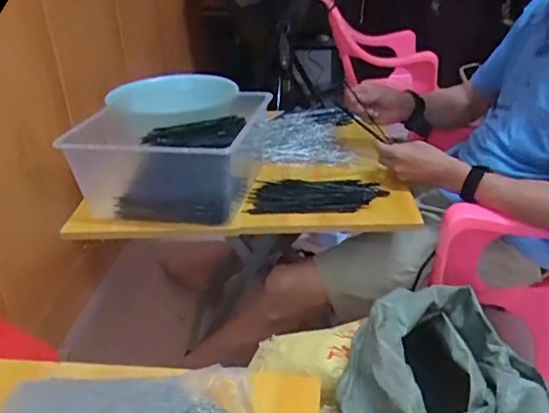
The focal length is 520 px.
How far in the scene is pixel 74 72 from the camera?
1287mm

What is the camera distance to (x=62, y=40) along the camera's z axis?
123.9 centimetres

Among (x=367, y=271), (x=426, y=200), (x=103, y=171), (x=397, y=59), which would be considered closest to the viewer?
(x=103, y=171)

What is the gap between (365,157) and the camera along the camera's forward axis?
1.02m

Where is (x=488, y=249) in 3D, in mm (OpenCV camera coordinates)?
(366, 74, 898)

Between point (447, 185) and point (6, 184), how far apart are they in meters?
0.86

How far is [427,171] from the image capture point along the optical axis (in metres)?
0.90

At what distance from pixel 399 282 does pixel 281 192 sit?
0.869ft

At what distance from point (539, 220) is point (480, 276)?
187 millimetres

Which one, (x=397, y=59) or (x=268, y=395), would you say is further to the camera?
(x=397, y=59)

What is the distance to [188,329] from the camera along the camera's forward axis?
1.35 metres

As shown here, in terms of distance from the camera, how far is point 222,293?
4.363 feet

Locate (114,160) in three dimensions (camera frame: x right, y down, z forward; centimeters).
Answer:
(-23.8, -6.9, 78.4)

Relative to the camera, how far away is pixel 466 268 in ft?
3.09

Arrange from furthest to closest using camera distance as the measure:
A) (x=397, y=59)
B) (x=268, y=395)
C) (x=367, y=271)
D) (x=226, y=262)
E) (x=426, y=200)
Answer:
(x=397, y=59) > (x=226, y=262) > (x=426, y=200) > (x=367, y=271) > (x=268, y=395)

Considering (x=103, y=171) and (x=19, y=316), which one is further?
(x=19, y=316)

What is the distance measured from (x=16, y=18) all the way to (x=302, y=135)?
2.269 feet

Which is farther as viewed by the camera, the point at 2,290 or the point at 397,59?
the point at 397,59

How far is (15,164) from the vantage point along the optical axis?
42.88 inches

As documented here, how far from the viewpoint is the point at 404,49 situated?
153.1 centimetres

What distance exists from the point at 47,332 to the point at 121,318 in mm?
169

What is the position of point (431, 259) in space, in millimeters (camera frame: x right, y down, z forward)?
(278, 94, 929)

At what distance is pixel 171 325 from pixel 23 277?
1.227 feet
